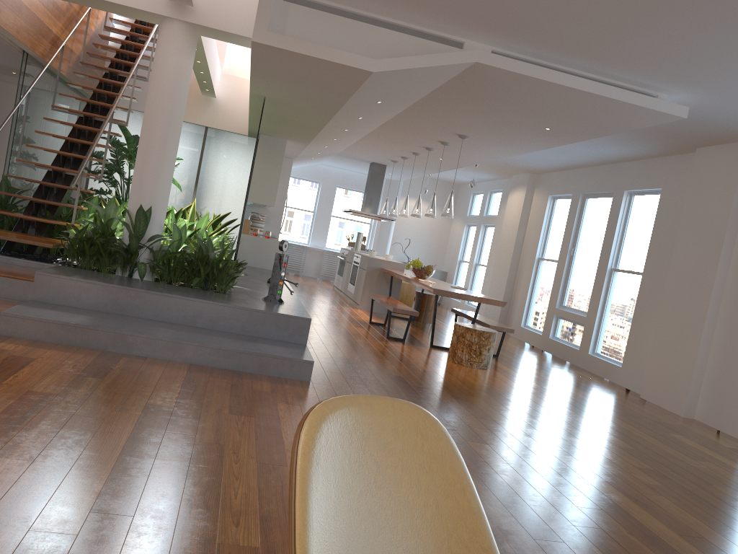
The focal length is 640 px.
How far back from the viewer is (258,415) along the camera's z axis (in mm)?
3590

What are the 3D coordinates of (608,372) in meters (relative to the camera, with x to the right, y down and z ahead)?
(2.90, 1.15, 7.72)

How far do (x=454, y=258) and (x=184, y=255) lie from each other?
29.3 feet

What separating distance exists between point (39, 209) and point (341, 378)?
137 inches

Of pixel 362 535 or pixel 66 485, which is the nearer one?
pixel 362 535

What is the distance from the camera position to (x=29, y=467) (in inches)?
94.2

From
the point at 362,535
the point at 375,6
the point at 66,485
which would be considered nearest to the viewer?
the point at 362,535

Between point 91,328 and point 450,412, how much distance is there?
2536 mm

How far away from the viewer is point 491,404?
16.6 ft

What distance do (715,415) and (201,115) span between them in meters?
7.70

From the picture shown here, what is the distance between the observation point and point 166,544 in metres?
2.05

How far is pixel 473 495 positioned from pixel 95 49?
887 cm

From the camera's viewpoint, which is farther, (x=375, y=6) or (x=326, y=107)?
(x=326, y=107)

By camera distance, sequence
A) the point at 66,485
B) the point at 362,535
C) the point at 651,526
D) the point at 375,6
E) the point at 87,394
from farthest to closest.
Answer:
the point at 375,6 → the point at 87,394 → the point at 651,526 → the point at 66,485 → the point at 362,535

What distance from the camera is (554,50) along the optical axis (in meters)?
4.68

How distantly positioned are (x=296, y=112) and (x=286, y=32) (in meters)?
2.27

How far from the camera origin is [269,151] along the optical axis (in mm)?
9208

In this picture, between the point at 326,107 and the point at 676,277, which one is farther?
the point at 676,277

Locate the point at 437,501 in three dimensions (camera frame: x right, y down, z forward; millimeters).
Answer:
(152, 500, 1423)

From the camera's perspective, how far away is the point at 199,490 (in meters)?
2.49

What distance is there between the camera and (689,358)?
20.6 ft

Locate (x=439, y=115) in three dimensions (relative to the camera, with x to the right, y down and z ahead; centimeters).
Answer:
(76, -171, 680)

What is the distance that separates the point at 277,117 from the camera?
7457 mm
